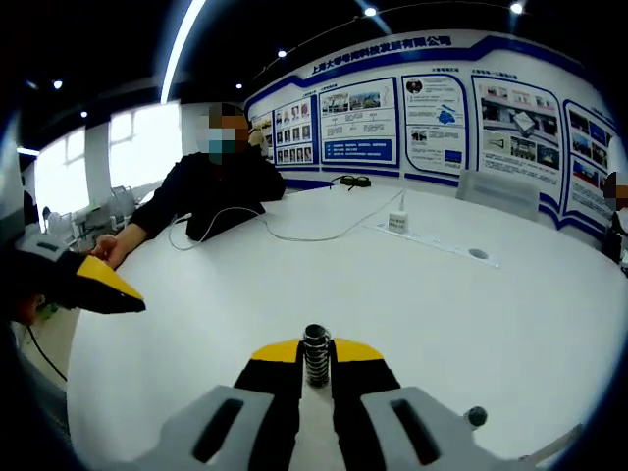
**Question:** Between the point at (172, 235) and the back wall seen at (431, 108), what's the distance, in inches?
**Answer:** 87.6 inches

**Question:** How much distance separates the camera from the point at (205, 250), in inches?
**Answer:** 13.7 inches

**Question:** Given the point at (333, 192) and the back wall seen at (431, 108), return the one closer to the camera.
**Answer:** The point at (333, 192)

**Question:** How far is the point at (439, 307) from me, looking through this camera, in inches?
**Answer:** 7.3 inches

**Question:** What is the distance between the camera and the point at (377, 183), in inches?
**Answer:** 89.6 inches

